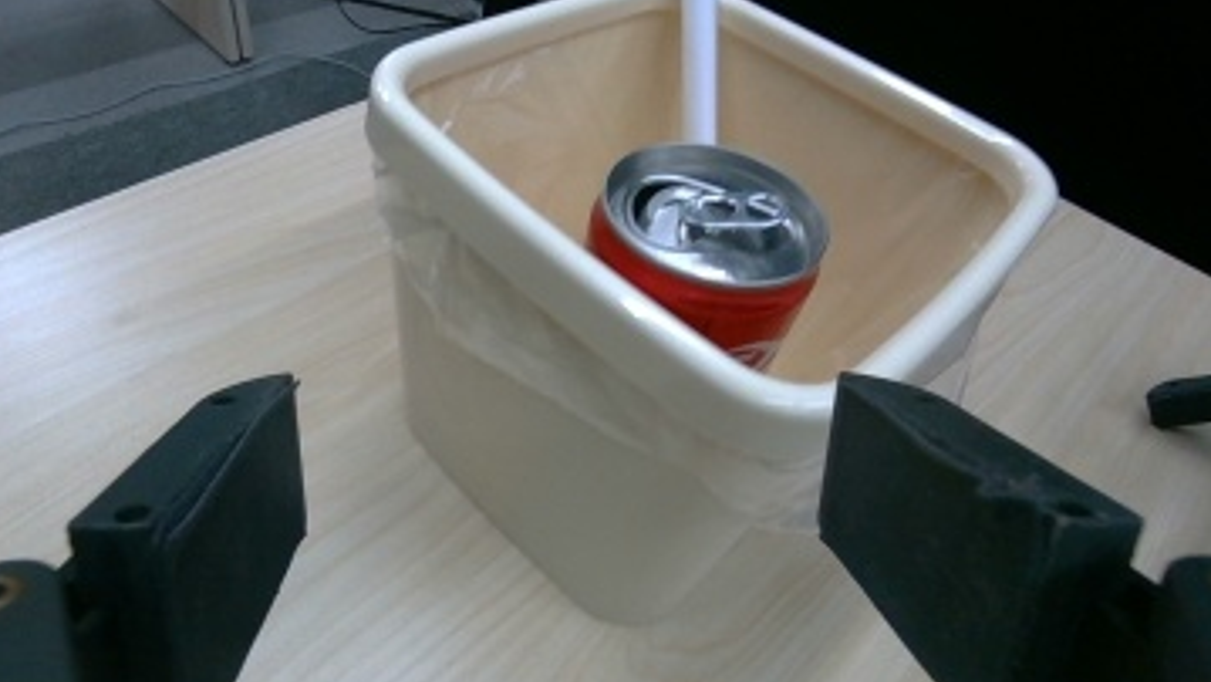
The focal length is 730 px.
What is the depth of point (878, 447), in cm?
8.6
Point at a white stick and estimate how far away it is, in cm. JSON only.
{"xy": [699, 106], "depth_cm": 25.9}
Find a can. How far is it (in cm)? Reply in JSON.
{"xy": [706, 224], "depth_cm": 17.2}
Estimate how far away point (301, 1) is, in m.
1.811
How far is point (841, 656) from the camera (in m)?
0.268
